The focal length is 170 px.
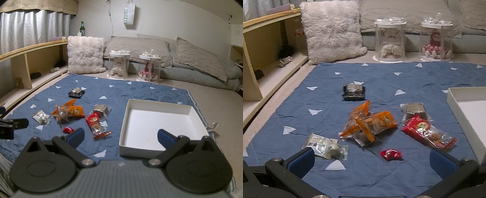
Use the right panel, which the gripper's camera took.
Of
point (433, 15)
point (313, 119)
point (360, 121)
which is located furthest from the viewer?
point (433, 15)

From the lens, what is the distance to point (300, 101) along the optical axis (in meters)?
0.557

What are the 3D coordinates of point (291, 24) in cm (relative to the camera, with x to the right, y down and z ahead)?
(-51.3, -52.6, 106.1)

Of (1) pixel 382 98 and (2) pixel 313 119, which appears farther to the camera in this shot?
(1) pixel 382 98

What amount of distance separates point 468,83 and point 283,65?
897 millimetres

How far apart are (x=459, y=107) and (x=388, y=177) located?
273 millimetres

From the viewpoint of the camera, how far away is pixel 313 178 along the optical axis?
30.6 cm

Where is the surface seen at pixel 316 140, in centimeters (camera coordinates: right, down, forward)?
(-11.3, 9.6, 38.6)

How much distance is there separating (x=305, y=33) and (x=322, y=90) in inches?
16.83

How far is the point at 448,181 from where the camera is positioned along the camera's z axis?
0.068m

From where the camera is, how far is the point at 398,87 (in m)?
0.642

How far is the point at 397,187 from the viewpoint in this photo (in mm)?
281

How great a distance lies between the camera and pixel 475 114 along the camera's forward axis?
0.454 m

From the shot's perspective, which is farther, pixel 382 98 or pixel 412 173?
pixel 382 98

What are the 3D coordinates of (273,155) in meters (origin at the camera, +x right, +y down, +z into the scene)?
(-0.212, 0.126, 0.349)

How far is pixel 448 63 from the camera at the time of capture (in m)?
0.789

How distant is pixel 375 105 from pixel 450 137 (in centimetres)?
26.1

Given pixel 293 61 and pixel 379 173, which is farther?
pixel 293 61

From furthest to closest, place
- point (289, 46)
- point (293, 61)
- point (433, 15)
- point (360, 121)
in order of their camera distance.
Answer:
1. point (289, 46)
2. point (433, 15)
3. point (293, 61)
4. point (360, 121)

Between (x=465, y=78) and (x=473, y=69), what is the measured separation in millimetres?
133

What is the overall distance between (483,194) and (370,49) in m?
1.133

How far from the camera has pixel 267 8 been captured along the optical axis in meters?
0.925

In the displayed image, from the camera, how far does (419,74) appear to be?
715 millimetres
